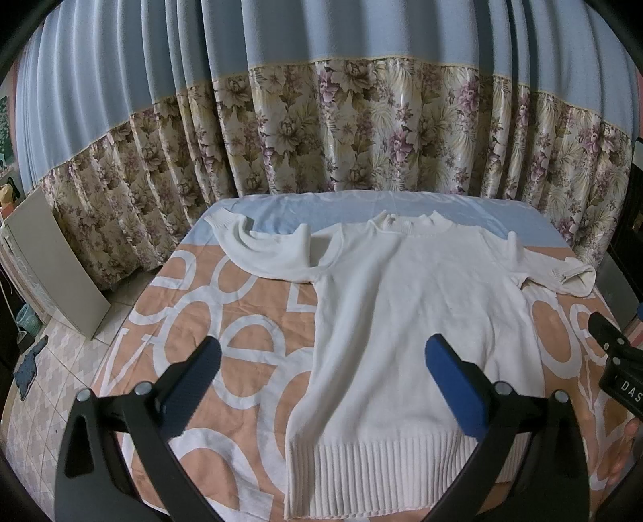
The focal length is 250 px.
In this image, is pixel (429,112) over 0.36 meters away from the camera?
Yes

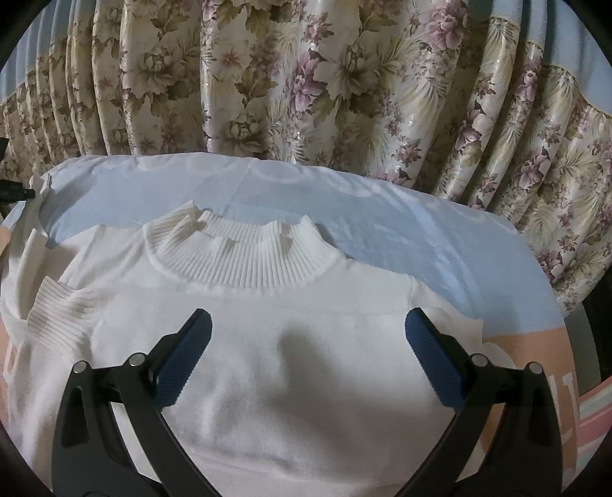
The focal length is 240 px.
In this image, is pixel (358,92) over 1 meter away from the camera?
No

